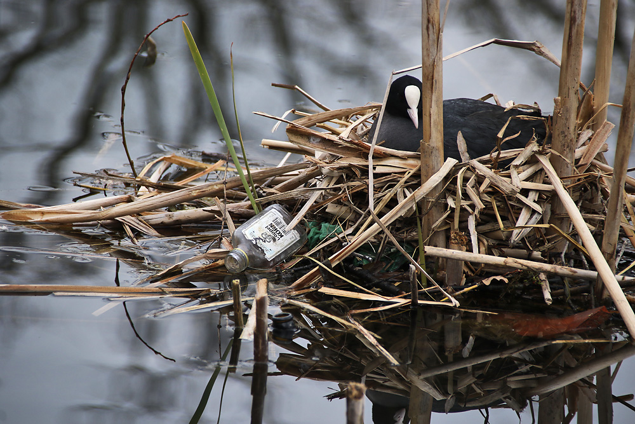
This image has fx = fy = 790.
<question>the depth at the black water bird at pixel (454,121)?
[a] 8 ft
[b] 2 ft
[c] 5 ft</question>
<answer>c</answer>
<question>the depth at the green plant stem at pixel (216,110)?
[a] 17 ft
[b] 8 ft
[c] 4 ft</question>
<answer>c</answer>
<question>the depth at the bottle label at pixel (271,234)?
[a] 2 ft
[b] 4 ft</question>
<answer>b</answer>
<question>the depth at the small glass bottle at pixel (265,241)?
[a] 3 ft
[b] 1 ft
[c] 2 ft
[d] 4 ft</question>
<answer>d</answer>
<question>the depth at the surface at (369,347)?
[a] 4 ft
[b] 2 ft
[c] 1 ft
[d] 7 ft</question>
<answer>a</answer>
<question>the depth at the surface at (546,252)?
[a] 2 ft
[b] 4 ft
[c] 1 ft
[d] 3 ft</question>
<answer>b</answer>
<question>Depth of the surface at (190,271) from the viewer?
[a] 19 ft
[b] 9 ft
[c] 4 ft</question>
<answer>c</answer>
